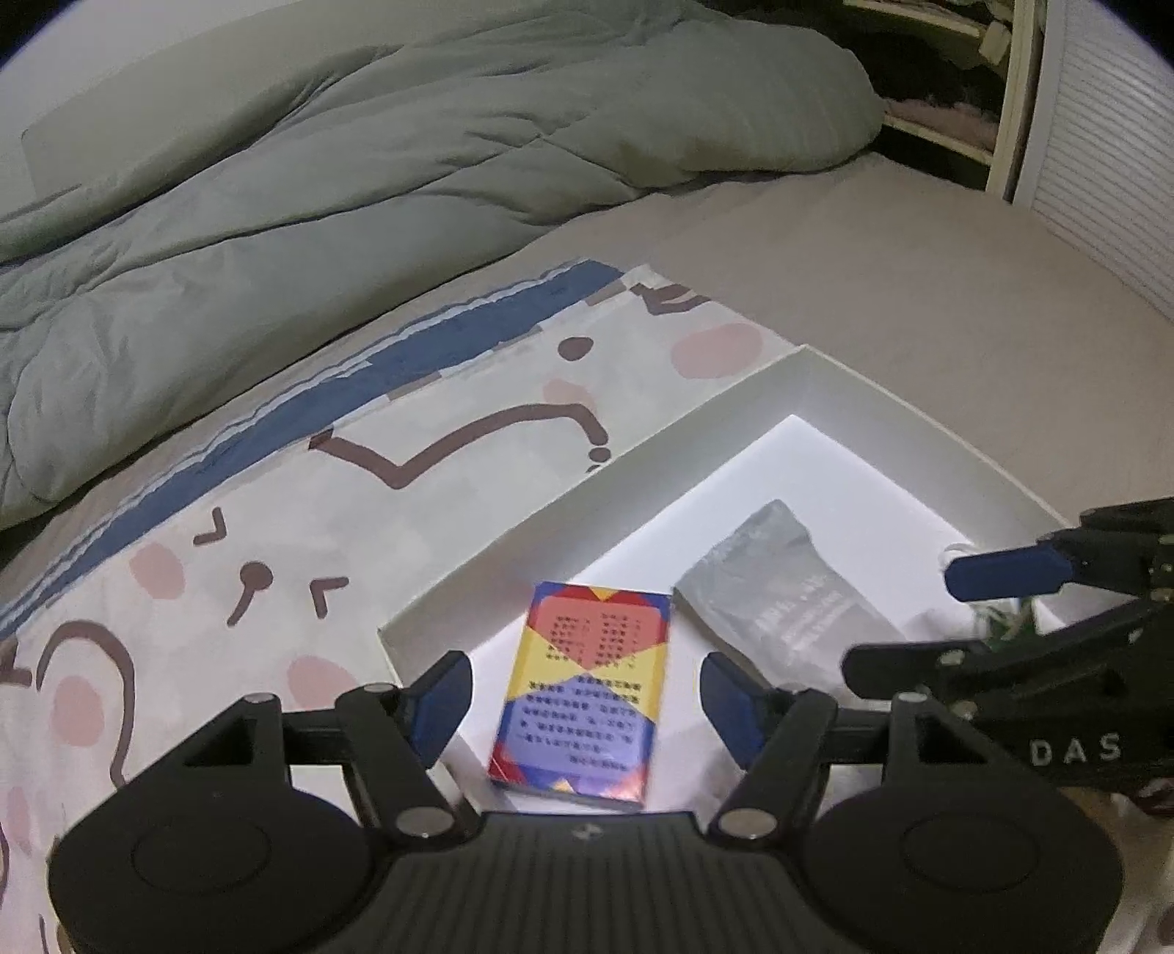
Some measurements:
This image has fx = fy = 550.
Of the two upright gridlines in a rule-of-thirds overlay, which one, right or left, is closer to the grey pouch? Right
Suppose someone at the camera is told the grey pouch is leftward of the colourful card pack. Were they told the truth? No
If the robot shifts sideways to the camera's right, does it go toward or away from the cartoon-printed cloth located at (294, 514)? Away from
